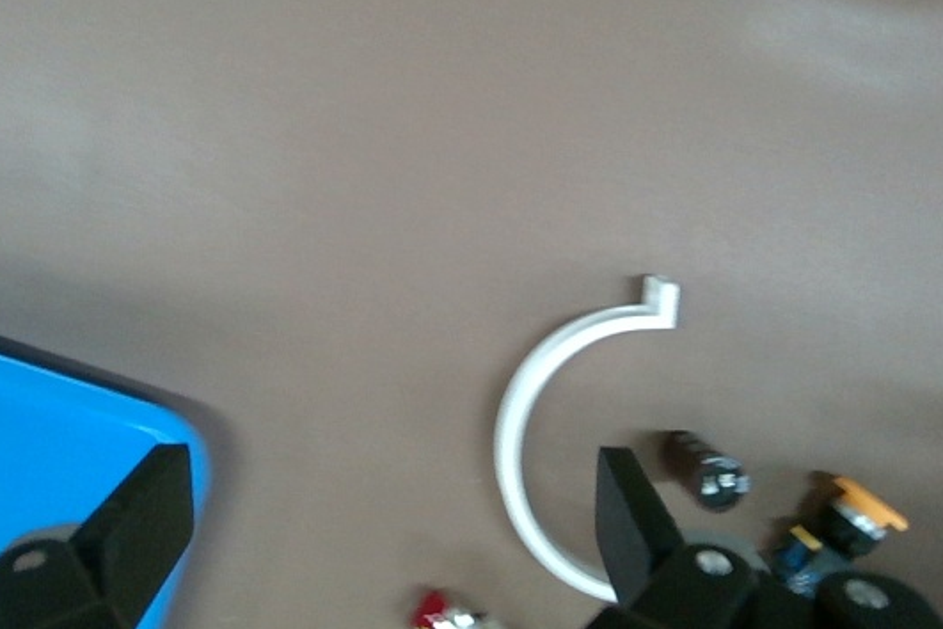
**Question:** If the capacitor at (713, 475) were pushed a little toward the left edge of the frame, would it get farther from the centre?
**Answer:** no

**Question:** Where should a highlight box go to cover the capacitor, right or left?
**Answer:** right

